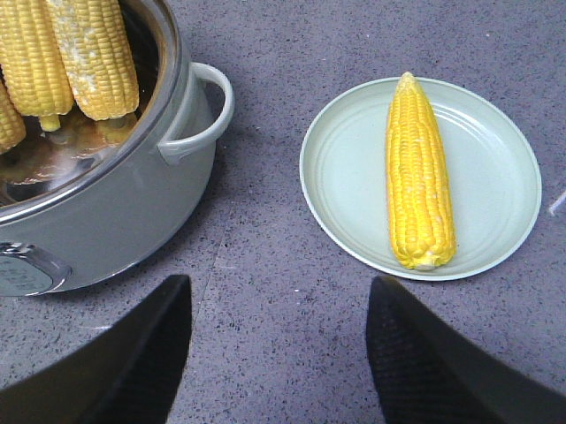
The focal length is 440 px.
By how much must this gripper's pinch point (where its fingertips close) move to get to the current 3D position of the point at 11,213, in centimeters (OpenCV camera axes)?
(-15.2, -2.1, 12.4)

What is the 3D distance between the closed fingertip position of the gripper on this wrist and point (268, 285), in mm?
240

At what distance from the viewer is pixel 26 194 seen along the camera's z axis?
1.201 ft

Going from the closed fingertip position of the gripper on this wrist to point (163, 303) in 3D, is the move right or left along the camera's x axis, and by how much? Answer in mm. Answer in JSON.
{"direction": "left", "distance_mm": 27}

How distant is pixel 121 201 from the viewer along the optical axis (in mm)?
277

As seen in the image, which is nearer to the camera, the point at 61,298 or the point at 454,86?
the point at 61,298

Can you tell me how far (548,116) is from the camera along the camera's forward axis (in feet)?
1.40

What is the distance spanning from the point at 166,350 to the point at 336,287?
0.27m

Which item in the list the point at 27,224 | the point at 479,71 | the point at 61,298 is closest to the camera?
the point at 27,224

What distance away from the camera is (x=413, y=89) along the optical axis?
15.30 inches

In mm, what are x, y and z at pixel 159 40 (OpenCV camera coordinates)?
(-90, -113, 314)

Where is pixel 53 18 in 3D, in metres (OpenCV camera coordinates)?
(-0.167, -0.130, 0.318)

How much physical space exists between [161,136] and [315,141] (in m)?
0.16

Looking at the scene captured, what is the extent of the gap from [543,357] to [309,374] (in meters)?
0.17

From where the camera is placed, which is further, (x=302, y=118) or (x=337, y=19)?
(x=337, y=19)

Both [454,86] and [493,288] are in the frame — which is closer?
[493,288]

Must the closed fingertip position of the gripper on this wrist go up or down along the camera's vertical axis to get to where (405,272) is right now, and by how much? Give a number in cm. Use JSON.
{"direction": "down", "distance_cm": 2.7}

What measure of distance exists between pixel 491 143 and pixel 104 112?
1.076ft

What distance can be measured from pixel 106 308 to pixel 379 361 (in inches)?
11.77

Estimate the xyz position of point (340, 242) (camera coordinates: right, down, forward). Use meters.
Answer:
(0.044, 0.035, 0.342)

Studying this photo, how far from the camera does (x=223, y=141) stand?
42.6 centimetres

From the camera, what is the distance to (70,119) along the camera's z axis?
364mm

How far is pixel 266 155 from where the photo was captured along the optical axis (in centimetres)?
41.7

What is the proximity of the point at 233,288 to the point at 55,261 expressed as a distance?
133mm

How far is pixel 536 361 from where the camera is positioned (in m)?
0.32

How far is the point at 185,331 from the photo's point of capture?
0.11 metres

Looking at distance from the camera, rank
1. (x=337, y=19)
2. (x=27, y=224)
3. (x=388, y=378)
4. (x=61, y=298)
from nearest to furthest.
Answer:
1. (x=388, y=378)
2. (x=27, y=224)
3. (x=61, y=298)
4. (x=337, y=19)
